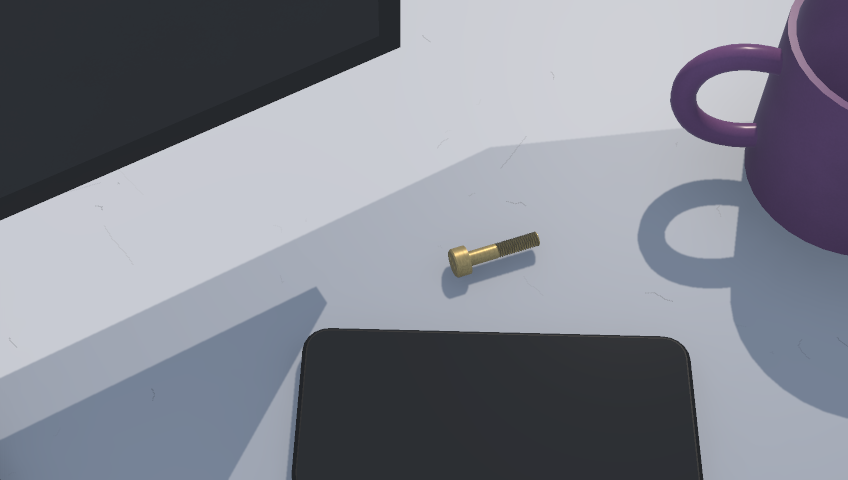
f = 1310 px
Estimate the extra distance from the camera to the mug at pixel (787, 120) compared with the surface at (81, 110). Use a full sentence.
Answer:
The additional distance from the camera to the mug at pixel (787, 120), beyond the surface at (81, 110), is 7.5 cm.
If I'm looking through this camera, how far away is the bolt at pixel (488, 253)? Use a full sentence.
Answer:
The camera is separated from the bolt at pixel (488, 253) by 50.0 cm.
Depth reading at the surface at (324, 85)? Use a full sentence.
Answer:
Measured from the camera, the surface at (324, 85) is 55.9 cm away.
Where along the depth axis is the surface at (684, 385), counting from the camera? Use a full sentence.
Answer:
The camera is separated from the surface at (684, 385) by 46.8 cm.
Camera distance of the surface at (601, 193)? Use a full sentence.
Answer:
The surface at (601, 193) lies at roughly 52.7 cm from the camera.
What's the distance to the surface at (682, 213) from the camera position? Use a full sentence.
Answer:
In camera coordinates, the surface at (682, 213) has a depth of 52.2 cm.
Can you tell if the surface at (586, 445) is more than 20 cm away from the camera?
Answer:
yep
Checking: how far is the surface at (500, 341) from my camera right now? Use a full sentence.
Answer:
The distance from the camera to the surface at (500, 341) comes out to 47.8 cm.
